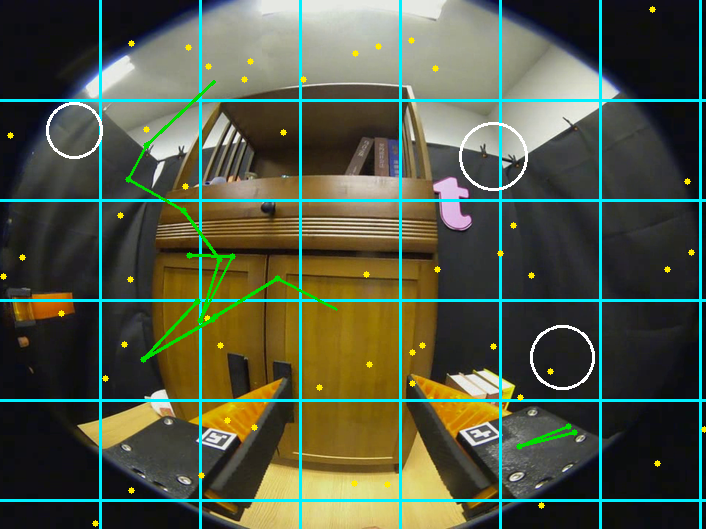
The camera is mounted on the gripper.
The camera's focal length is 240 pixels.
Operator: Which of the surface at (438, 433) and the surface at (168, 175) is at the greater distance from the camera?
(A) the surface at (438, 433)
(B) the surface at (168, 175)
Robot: B
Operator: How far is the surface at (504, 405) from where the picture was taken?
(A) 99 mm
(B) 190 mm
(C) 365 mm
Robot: C
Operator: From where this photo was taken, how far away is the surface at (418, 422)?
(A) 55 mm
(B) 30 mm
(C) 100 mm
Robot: C
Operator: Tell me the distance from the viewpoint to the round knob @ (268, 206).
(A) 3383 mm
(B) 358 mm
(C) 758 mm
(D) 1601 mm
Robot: B
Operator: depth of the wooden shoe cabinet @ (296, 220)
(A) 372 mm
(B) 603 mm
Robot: A
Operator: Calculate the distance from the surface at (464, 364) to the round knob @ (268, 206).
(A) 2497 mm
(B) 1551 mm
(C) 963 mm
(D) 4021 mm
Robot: C
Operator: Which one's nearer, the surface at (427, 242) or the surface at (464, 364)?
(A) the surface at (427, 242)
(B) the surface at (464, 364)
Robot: A
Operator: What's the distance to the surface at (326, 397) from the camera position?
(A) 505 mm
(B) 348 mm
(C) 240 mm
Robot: B
